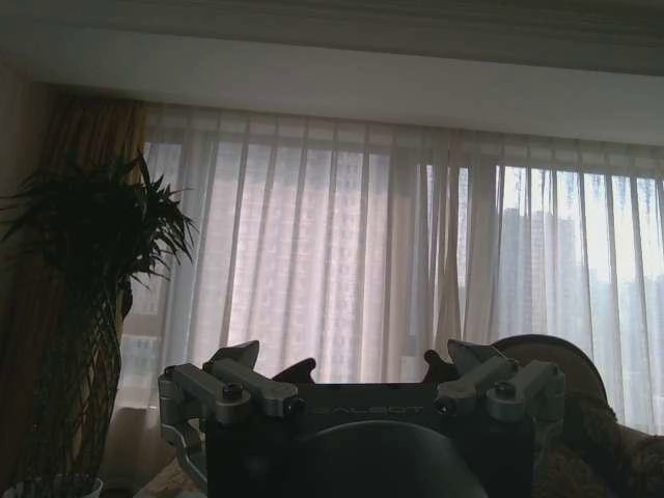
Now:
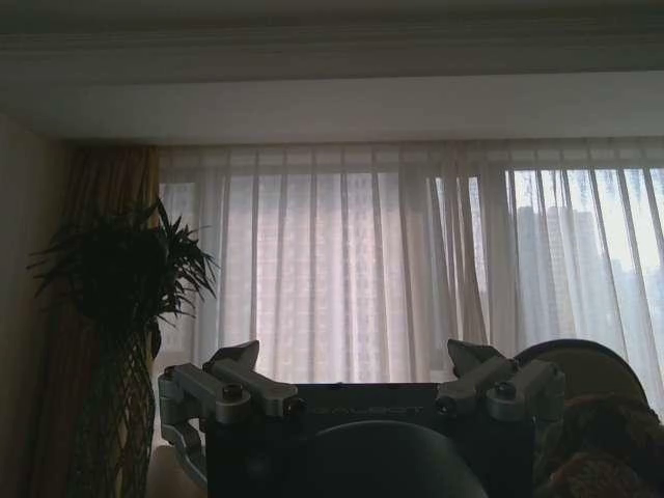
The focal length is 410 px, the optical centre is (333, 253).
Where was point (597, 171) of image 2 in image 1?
[585, 175]
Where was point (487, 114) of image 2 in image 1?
[484, 104]
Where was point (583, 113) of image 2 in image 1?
[579, 114]
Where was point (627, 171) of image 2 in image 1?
[614, 178]
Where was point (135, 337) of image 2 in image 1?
[105, 295]
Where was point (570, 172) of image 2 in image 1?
[559, 173]
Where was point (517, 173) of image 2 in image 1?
[507, 169]
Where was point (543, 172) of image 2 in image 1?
[533, 170]
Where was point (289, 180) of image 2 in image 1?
[279, 151]
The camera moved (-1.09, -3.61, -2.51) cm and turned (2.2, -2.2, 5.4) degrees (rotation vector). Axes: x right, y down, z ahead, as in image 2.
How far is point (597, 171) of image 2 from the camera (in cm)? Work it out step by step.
Same point in image 1: (585, 175)
Lens distortion: small
Without the rotation = (585, 175) rotated by (-2.2, 2.2, -5.4) degrees = (597, 165)
Disparity in y = 165 − 171 = -6 px, too small to triangulate
Depth by eye ≈ 264.3 cm
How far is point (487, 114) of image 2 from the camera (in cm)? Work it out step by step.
Same point in image 1: (484, 104)
Lens distortion: small
Without the rotation = (484, 104) rotated by (-2.2, 2.2, -5.4) degrees = (486, 105)
Disparity in y = 105 − 114 = -9 px, too small to triangulate
Depth by eye ≈ 217.8 cm
